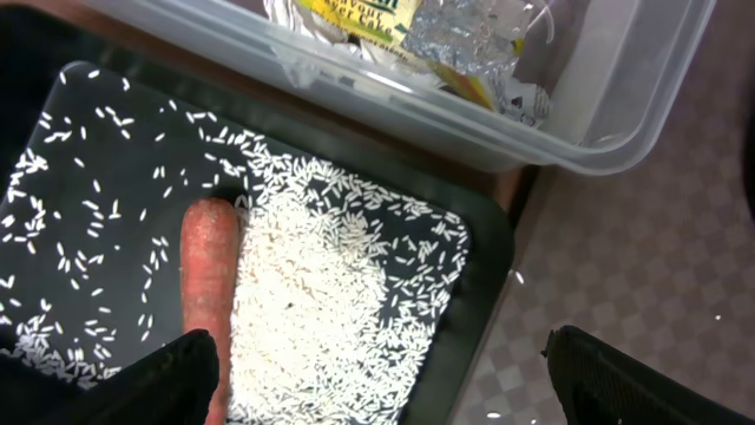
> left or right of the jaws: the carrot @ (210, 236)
left
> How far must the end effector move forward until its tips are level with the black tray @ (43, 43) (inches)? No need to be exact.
6 in
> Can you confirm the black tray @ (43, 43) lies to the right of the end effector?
no
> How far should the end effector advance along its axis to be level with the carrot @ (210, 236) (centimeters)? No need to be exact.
9 cm
